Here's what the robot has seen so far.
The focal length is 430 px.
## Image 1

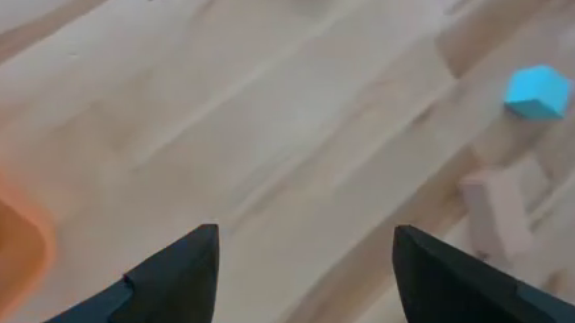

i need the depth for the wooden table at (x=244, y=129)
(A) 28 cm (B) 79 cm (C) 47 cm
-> (A) 28 cm
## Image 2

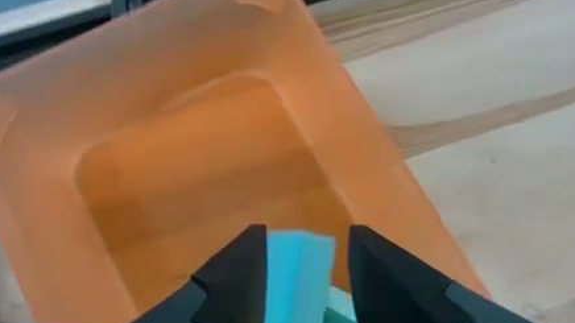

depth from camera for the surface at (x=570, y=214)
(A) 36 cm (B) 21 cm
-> (B) 21 cm
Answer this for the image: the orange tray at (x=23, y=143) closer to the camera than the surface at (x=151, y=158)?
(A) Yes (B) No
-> (A) Yes
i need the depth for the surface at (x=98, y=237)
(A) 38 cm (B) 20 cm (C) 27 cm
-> (B) 20 cm
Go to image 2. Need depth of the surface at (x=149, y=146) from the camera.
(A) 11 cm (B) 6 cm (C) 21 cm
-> (C) 21 cm
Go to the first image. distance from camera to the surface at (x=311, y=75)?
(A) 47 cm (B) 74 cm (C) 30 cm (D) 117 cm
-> (C) 30 cm
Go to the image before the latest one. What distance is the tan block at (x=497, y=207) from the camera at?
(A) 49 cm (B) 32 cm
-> (B) 32 cm
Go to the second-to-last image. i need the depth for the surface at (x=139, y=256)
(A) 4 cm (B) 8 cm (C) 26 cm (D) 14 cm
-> (C) 26 cm
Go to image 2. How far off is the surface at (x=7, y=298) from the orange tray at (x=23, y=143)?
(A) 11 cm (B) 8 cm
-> (B) 8 cm
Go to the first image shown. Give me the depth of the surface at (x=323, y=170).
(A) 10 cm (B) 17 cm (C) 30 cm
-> (C) 30 cm
